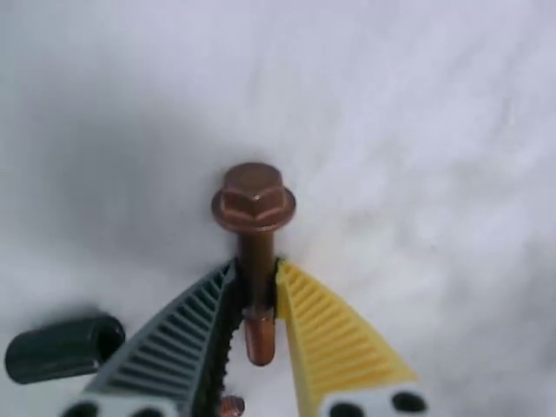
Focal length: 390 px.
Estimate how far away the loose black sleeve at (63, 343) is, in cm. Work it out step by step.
Real span ≈ 1.8 cm
Edges: (59, 322), (71, 376)
Span in pixels = sqrt((71 - 59)^2 + (376 - 322)^2) = 55 px
Depth = focal length * real span / span in pixels = 390 * 1.8 / 55 = 12.8 cm
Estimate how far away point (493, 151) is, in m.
0.103
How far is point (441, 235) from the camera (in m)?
0.117
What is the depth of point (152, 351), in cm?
9.0
